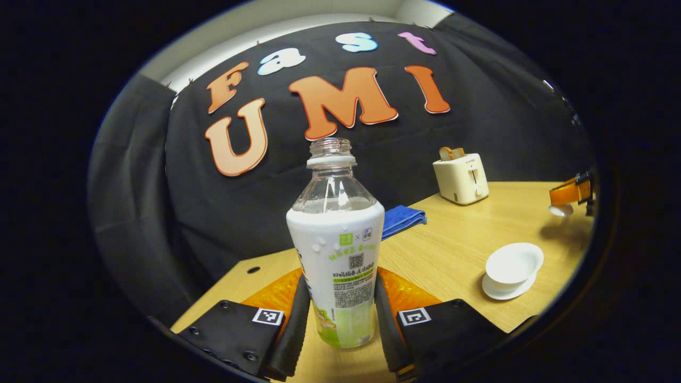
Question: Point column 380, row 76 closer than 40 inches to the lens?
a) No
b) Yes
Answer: b

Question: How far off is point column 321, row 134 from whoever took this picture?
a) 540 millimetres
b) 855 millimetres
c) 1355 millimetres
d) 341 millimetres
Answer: a

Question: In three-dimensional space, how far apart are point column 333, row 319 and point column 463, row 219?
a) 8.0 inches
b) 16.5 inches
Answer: b

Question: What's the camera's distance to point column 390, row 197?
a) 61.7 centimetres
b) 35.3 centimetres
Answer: a

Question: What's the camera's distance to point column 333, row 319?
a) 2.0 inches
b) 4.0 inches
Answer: b

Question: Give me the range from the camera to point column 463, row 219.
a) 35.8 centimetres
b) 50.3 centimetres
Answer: a

